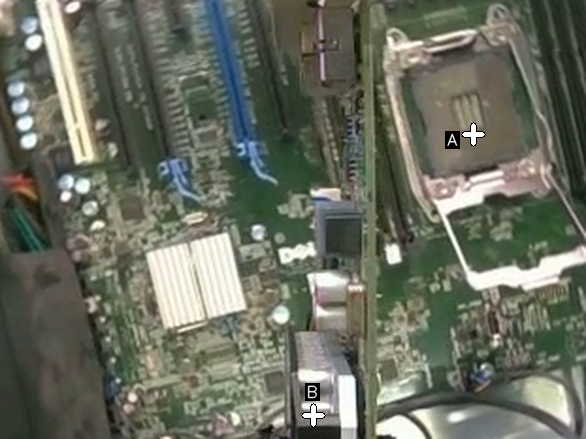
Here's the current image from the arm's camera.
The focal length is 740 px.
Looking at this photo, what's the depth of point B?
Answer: approximately 13.0 cm
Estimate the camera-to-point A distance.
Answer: approximately 38.8 cm
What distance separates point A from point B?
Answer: approximately 28.4 cm
